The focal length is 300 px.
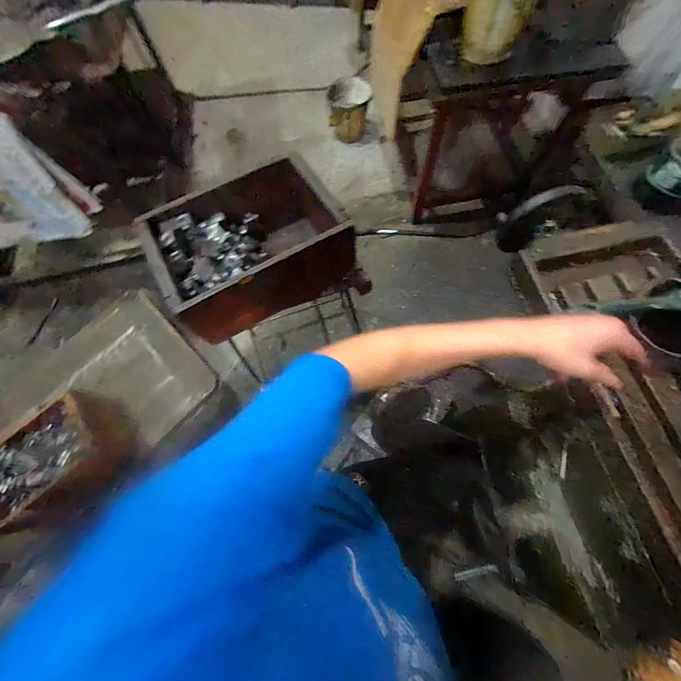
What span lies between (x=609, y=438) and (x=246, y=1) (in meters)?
2.823

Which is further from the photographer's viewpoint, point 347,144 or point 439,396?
point 347,144

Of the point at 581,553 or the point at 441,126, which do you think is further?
the point at 441,126

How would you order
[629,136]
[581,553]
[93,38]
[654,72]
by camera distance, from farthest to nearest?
[654,72] → [629,136] → [93,38] → [581,553]

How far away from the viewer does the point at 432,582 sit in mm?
541

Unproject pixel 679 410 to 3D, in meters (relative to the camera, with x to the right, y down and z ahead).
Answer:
(0.440, 0.090, 0.394)

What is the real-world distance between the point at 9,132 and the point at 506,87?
1748 mm

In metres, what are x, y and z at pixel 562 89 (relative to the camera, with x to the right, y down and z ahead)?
(0.821, -0.928, 1.122)

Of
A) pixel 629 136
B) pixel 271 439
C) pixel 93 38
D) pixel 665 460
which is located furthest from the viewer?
pixel 629 136

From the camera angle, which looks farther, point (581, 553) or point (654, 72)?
point (654, 72)

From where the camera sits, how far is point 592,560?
0.477 metres

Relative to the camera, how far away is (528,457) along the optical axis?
559 millimetres

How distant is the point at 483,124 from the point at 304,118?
3.351ft

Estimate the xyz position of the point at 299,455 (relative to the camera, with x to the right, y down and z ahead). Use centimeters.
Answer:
(-3.9, 11.0, 29.2)

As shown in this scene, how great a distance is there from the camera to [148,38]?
1.707 m

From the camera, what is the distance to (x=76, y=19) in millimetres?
873

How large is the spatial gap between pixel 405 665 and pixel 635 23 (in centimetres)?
216.0

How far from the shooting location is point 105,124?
130.4 cm

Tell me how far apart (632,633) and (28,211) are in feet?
6.412

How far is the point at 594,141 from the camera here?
1.143 metres

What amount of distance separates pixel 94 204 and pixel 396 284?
4.604 ft

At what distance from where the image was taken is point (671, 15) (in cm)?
115.9

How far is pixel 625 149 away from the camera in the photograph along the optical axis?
1.087 metres
